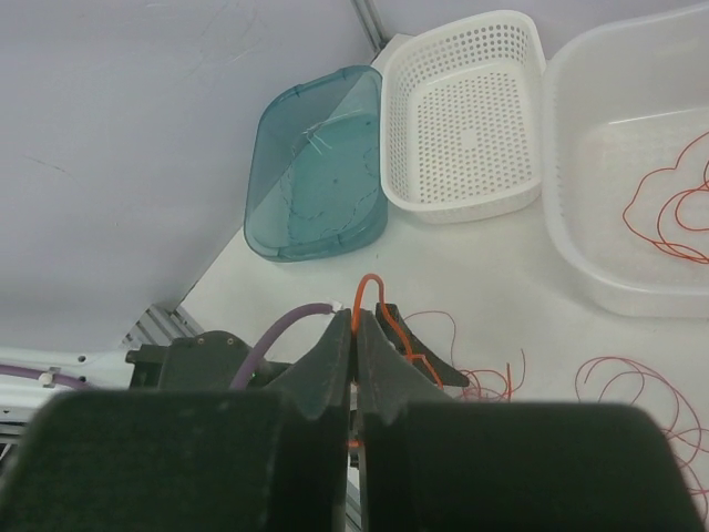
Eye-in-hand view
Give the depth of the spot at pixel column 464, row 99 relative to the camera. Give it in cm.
73.3 cm
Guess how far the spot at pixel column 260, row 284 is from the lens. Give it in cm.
75.3 cm
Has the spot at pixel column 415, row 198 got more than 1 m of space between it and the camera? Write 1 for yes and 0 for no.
0
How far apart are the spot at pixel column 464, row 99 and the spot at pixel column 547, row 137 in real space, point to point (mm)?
298 mm
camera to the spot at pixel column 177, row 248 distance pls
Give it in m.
0.824 m
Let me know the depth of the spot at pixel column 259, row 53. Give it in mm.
763 mm
